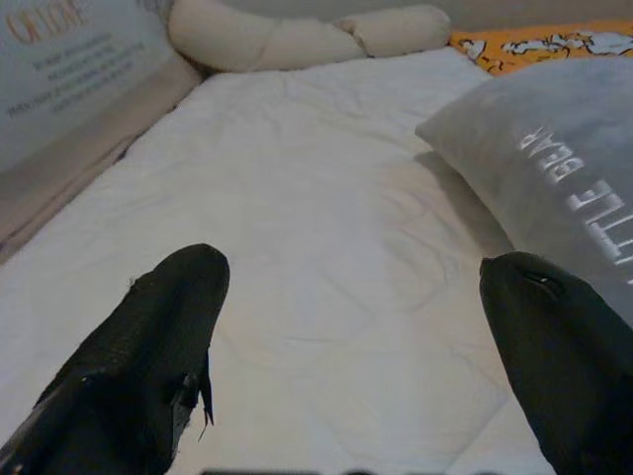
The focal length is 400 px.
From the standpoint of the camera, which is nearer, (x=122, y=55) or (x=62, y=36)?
(x=62, y=36)

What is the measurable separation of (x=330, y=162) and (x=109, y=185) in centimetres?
33.1

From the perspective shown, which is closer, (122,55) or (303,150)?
(303,150)

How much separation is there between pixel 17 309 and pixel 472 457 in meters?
0.420

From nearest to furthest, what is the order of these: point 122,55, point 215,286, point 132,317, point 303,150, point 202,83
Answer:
1. point 132,317
2. point 215,286
3. point 303,150
4. point 122,55
5. point 202,83

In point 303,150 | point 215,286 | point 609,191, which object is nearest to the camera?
point 215,286

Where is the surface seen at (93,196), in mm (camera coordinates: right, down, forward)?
(-326, -62, 581)

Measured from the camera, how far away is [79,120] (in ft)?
2.179

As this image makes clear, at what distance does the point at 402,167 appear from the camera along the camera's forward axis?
54.9 centimetres

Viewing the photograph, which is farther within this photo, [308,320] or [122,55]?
[122,55]

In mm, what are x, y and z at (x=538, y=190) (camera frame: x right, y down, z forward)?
(155, -35, 288)

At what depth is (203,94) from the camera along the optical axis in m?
0.936

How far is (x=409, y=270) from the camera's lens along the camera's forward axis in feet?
1.249

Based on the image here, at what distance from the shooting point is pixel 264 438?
0.877ft

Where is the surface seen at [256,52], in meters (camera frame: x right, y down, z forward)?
(-0.163, -0.474, 1.031)

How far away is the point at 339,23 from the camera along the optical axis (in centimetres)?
108.1

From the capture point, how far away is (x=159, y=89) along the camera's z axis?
893 mm

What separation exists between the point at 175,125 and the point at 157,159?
0.522 ft

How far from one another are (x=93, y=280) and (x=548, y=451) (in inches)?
17.41

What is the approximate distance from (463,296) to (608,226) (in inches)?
5.31

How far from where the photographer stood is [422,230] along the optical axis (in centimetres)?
43.0

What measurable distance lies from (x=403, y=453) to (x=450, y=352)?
85 mm

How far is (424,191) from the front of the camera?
49.5 centimetres
